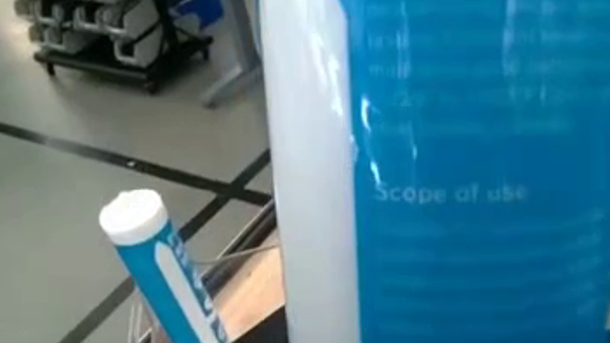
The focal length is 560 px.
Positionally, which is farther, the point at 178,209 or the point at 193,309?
the point at 178,209

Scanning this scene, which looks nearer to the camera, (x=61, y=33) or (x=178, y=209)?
(x=178, y=209)

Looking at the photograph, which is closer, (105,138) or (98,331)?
(98,331)

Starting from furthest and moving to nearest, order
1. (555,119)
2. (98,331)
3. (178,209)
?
(178,209) → (98,331) → (555,119)

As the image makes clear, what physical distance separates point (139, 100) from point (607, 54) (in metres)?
3.15

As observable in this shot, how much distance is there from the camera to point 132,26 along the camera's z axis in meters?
2.92

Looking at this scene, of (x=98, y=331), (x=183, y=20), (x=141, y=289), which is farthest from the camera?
(x=183, y=20)

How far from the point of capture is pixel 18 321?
1.97 metres

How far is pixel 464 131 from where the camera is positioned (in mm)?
61

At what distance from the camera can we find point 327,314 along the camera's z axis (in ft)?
0.23

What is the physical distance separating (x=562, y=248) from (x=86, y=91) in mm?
3423

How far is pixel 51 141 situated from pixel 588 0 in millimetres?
3079

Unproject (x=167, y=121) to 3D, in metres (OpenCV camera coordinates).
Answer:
(-0.639, -0.231, 2.840)

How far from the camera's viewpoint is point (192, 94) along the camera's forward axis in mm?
3008

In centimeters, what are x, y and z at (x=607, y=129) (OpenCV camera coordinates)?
(3.6, -0.5, 6.3)

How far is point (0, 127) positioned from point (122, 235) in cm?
299.6

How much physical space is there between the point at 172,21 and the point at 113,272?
1519 mm

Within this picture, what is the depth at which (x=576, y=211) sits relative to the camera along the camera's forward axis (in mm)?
63

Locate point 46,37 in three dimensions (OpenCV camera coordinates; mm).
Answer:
(-1357, -698, 3301)

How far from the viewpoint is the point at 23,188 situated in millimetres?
2608

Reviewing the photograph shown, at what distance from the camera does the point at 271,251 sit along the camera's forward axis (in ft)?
2.30

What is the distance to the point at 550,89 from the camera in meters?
0.06
